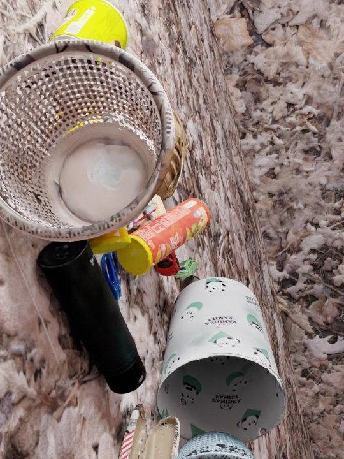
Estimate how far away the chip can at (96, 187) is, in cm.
85.0
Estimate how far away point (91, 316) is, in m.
0.768
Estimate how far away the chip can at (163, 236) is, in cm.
105.5
